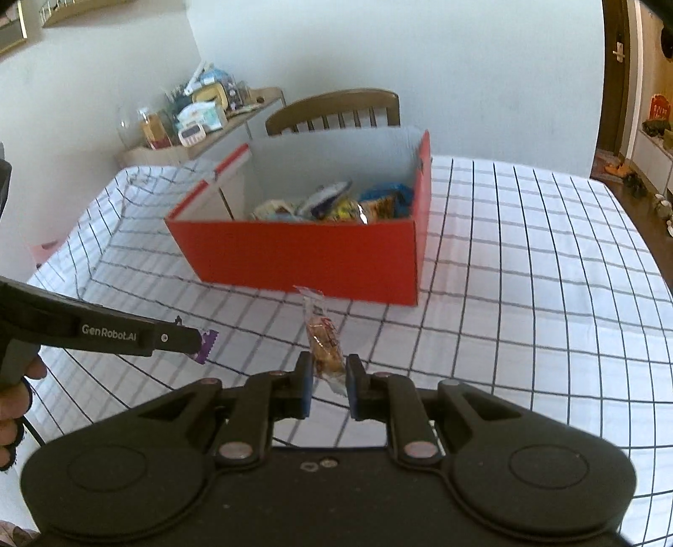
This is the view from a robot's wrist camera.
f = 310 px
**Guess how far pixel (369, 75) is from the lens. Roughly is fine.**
39 inches.

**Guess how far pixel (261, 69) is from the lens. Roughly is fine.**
43 inches.

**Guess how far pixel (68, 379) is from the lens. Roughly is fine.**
12 inches.

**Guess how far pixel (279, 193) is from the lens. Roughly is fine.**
20 inches.

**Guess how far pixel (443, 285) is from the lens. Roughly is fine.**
13 inches.

